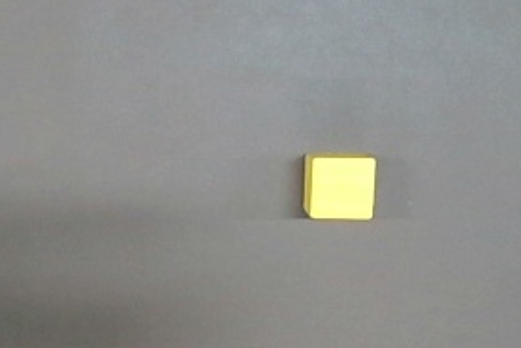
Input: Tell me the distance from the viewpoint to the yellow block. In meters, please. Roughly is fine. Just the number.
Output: 0.58
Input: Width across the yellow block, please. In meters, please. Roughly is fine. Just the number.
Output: 0.05
